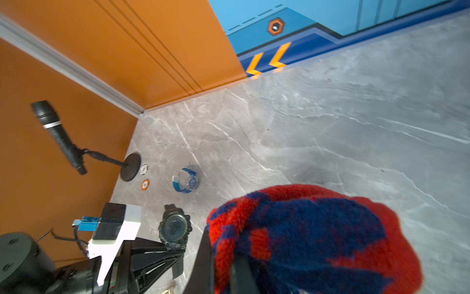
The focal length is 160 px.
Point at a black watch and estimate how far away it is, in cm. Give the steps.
Location: (175, 229)
Edge pixels: (159, 224), (189, 232)
Apparent size = sqrt((189 - 159)**2 + (232 - 224)**2) = 31 px
Real size ~ 5.3 cm
Distance = focal length * real size / apparent size = 160 * 5.3 / 31 = 27.4 cm
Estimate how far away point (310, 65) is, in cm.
47.6
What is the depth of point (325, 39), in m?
0.468
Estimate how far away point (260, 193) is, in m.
0.082
